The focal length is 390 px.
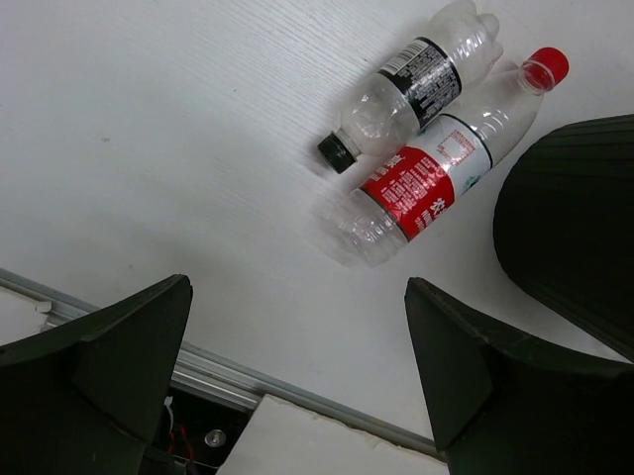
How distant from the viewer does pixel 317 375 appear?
391 millimetres

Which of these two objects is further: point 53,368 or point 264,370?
point 264,370

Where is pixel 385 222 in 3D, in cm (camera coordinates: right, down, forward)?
(5.8, -1.5, 29.6)

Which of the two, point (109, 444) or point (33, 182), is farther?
point (33, 182)

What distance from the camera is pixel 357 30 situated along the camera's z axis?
31.5 centimetres

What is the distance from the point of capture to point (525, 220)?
33.8 cm

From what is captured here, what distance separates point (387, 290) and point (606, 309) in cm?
17.3

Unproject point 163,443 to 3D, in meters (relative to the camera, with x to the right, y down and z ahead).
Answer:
(-0.127, 0.177, 0.336)

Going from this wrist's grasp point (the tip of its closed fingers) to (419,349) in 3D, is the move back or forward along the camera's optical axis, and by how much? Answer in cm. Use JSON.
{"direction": "back", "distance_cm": 2.0}

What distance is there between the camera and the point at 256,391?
384 millimetres

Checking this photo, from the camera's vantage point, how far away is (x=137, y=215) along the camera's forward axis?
321 millimetres

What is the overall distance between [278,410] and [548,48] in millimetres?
401

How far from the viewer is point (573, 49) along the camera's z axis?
0.35 m

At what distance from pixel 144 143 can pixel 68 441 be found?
27.3cm

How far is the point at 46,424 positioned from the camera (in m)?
0.07

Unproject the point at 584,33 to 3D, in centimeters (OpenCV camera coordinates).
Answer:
(24.9, -18.9, 34.8)

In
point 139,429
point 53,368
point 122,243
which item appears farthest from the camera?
point 122,243

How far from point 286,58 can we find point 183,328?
0.25 meters

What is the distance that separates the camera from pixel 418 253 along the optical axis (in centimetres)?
37.5

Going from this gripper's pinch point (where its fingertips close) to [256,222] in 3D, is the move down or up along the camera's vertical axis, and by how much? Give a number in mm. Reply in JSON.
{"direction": "up", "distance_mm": 33}

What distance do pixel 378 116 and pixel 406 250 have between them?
0.460ft

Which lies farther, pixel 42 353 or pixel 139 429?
pixel 139 429

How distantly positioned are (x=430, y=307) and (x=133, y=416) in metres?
0.09

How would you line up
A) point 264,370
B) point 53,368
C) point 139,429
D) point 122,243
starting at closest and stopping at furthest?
point 53,368, point 139,429, point 122,243, point 264,370

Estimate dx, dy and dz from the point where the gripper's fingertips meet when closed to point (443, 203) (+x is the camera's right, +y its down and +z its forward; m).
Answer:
(0.110, -0.046, 0.153)

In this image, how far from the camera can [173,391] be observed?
1.179ft

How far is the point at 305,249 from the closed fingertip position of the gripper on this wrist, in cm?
20.6
